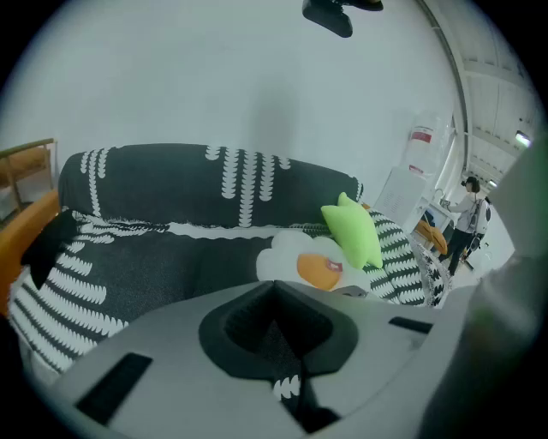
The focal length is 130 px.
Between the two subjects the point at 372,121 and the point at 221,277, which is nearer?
the point at 221,277

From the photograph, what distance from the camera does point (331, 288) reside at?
288 millimetres

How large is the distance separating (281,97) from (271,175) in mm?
309

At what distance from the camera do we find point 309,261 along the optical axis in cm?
34.4

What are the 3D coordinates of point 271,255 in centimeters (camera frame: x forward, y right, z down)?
(33.5, -0.3, 9.9)

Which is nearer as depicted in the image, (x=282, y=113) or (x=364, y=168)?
(x=282, y=113)

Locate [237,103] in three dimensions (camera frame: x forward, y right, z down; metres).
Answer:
(0.365, -0.125, -0.404)

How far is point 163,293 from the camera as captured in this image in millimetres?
222

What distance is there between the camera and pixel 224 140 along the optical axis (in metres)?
0.423

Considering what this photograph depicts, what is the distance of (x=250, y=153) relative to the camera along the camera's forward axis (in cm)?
44.2

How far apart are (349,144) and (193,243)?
32.29 inches

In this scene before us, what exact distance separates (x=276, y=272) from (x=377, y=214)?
0.625 meters

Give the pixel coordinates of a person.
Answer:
(470, 210)

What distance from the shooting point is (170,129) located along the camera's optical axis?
34.3 cm

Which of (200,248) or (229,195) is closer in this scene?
(200,248)

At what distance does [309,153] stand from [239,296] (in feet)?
1.974

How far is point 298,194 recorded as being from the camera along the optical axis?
1.740 ft

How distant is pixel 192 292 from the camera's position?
0.251 m
